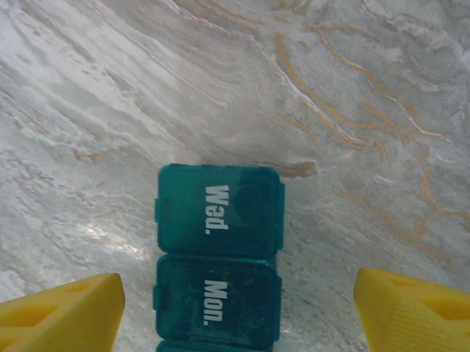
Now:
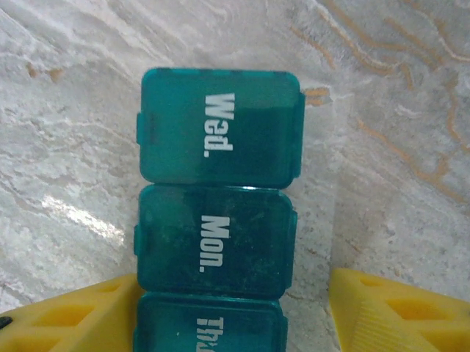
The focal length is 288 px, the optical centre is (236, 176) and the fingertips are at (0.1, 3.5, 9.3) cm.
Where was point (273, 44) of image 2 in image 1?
[266, 128]
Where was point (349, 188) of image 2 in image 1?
[336, 247]
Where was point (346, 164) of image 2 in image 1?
[333, 226]
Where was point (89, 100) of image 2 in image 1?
[120, 177]
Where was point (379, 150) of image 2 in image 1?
[361, 214]
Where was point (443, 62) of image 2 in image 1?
[414, 137]
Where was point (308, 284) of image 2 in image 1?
[305, 331]
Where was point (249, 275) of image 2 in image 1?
[244, 329]
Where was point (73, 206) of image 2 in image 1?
[109, 261]
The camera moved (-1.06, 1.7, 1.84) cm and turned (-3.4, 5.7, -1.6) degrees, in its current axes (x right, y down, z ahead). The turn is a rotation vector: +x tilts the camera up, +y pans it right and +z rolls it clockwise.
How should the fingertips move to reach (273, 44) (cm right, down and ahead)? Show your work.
Match in image 1: (266, 128)
Lens distortion: small
With the camera's turn undone = (266, 128) rotated by (3.4, -5.7, 1.6) degrees = (239, 111)
Parallax in y = 111 - 44 = 67 px
Pixels from centre = 111 - 176 = -65 px
Depth = (focal length * move down - pixels from centre * move ahead) / parallax = (288 * 1.7 - (-65) * 1.84) / 67 = (489.6 - (-119.6)) / 67 = 609.2 / 67 = 9.1 cm
Right of the camera = (x - centre x) * depth / focal length = (273 - 236) * 9.1 / 288 = 1.2 cm
Down from the camera = (y - centre y) * depth / focal length = (44 - 176) * 9.1 / 288 = -4.2 cm
Offset = (right, down, depth) - fingertips = (1.2, -4.2, 9.1) - (0.1, 3.5, 9.3) = (1.1, -7.7, -0.2) cm
If I closed now, would that point be between the fingertips? no
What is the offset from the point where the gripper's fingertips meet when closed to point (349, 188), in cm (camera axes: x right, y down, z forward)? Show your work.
Match in image 1: (336, 247)
Lens distortion: small
With the camera's turn undone = (336, 247) rotated by (3.4, -5.7, 1.6) degrees = (302, 230)
Parallax in x = 302 - 349 = -47 px
Pixels from centre = 302 - 236 = 66 px
Depth = (focal length * move right - pixels from centre * move ahead) / parallax = (288 * (-1.06) - 66 * 1.84) / (-47) = (-305.28 - 121.44) / (-47) = -426.72 / (-47) = 9.1 cm
Right of the camera = (x - centre x) * depth / focal length = (349 - 236) * 9.1 / 288 = 3.6 cm
Down from the camera = (y - centre y) * depth / focal length = (188 - 176) * 9.1 / 288 = 0.4 cm
Offset = (right, down, depth) - fingertips = (3.6, 0.4, 9.1) - (0.1, 3.5, 9.3) = (3.5, -3.1, -0.2) cm
If I closed now, would that point be between the fingertips? no
